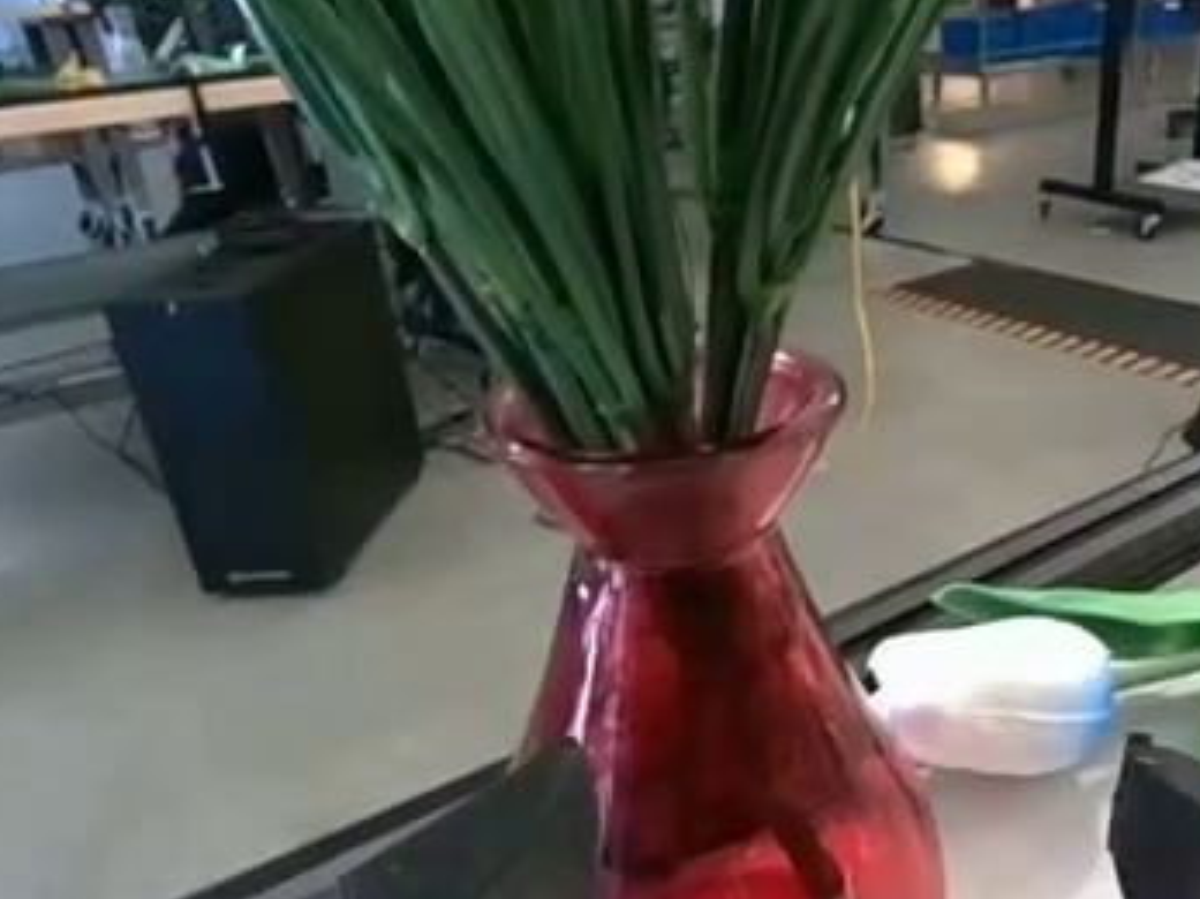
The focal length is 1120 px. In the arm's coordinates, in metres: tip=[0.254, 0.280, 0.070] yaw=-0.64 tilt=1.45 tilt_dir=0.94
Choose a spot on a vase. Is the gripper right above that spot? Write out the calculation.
Vase: pixel (724, 869)
Where the gripper would land: below the picture
Error right in the picture ≈ -0.017 m
Error up in the picture ≈ 0.022 m
Picture right, in the arm's axes = (cos(yaw), sin(yaw)) = (cos(-0.64), sin(-0.64)) = (0.802, -0.597)
Picture up, in the arm's axes = (-sin(yaw), cos(yaw)) = (0.597, 0.802)
Move = error right × picture right + error up × picture up = -0.017 × (0.802, -0.597) + 0.022 × (0.597, 0.802) = (-0.001, 0.028) m
Target = tip + move = (0.254, 0.280) + (-0.001, 0.028) = (0.253, 0.308) m
Length of the move = √((-0.001)² + 0.028²) = 0.028 m
Lined up (within 0.02 m)? 0.028 ≥ 0.02, so no
